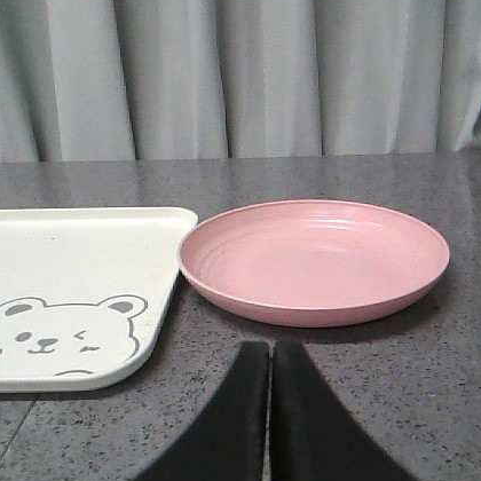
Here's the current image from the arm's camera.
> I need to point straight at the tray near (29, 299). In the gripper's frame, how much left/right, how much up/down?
Left by 6.7 inches, then down by 4.4 inches.
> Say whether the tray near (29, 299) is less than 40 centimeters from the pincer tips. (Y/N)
Y.
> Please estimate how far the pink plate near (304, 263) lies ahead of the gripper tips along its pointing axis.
About 11.9 inches.
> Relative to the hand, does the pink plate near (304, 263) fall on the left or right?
Right.
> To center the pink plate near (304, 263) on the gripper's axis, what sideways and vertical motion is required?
Right by 1.1 inches, then down by 4.1 inches.
